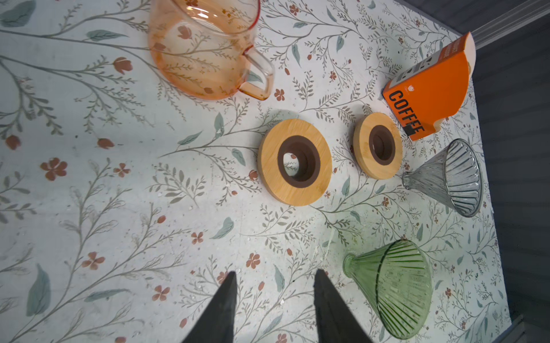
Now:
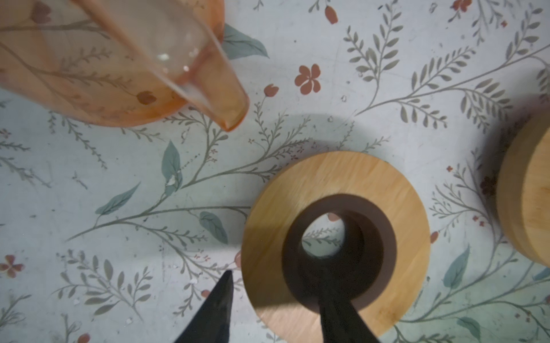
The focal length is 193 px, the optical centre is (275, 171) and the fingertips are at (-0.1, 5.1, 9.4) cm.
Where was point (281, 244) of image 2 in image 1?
[277, 154]
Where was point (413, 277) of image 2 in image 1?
[326, 174]
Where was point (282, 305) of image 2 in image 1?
[278, 182]
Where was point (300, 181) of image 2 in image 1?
[282, 129]
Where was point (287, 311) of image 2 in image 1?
[280, 185]
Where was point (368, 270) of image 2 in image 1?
[309, 172]
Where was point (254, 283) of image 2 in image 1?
[267, 171]
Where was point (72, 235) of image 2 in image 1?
[162, 155]
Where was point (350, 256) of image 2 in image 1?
[302, 171]
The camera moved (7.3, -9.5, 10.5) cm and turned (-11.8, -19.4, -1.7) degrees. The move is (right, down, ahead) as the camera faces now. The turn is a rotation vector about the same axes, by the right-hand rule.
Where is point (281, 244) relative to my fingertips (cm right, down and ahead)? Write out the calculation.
In image 1: (277, 154)
Lens distortion: small
With the camera's turn undone = (277, 154) rotated by (11.8, 19.4, 1.7) degrees = (348, 111)
Shift in y = 111 − 244 = -133 px
Pixels from centre = 111 − 171 = -60 px
Depth = (focal length × move down − pixels from centre × move ahead) ÷ shift = (193 × (-9.5) − (-60) × 10.5) ÷ (-133) = (-1833.5 − (-630)) ÷ (-133) = -1203.5 ÷ (-133) = 9.0 cm
Right of the camera ≈ 0.3 cm
Down from the camera ≈ 3.2 cm
Offset = (right, down, depth) − fingertips = (0.3, 3.2, 9.0) − (-0.1, 5.1, 9.4) = (0.4, -1.9, -0.4) cm
Is that point where the fingertips would close? no
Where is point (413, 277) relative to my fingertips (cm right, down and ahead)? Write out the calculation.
In image 1: (326, 174)
Lens distortion: small
With the camera's turn undone = (326, 174) rotated by (11.8, 19.4, 1.7) degrees = (409, 133)
Shift in y = 133 − 277 = -144 px
Pixels from centre = 133 − 171 = -38 px
Depth = (focal length × move down − pixels from centre × move ahead) ÷ shift = (193 × (-9.5) − (-38) × 10.5) ÷ (-144) = (-1833.5 − (-399)) ÷ (-144) = -1434.5 ÷ (-144) = 10.0 cm
Right of the camera ≈ 7.2 cm
Down from the camera ≈ 5.1 cm
Offset = (right, down, depth) − fingertips = (7.2, 5.1, 10.0) − (-0.1, 5.1, 9.4) = (7.3, 0.0, 0.6) cm
Is that point where the fingertips would close? no
